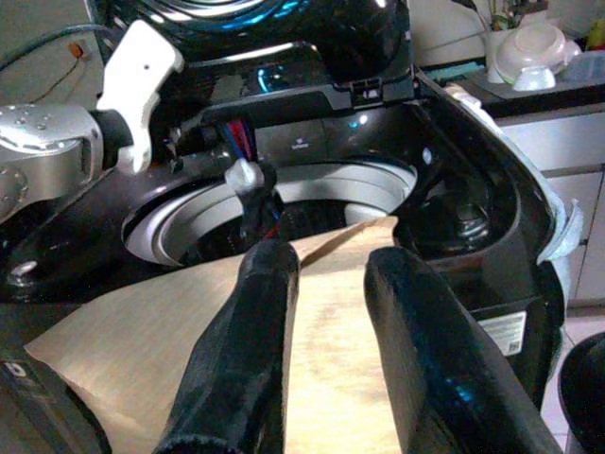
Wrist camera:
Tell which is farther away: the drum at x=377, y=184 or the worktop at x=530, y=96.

the worktop

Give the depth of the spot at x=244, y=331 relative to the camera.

around 0.064 meters

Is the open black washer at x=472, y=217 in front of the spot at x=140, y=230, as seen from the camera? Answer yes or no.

yes

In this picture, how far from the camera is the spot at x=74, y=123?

around 0.264 meters

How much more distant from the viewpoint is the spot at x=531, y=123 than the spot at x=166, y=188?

around 0.138 meters

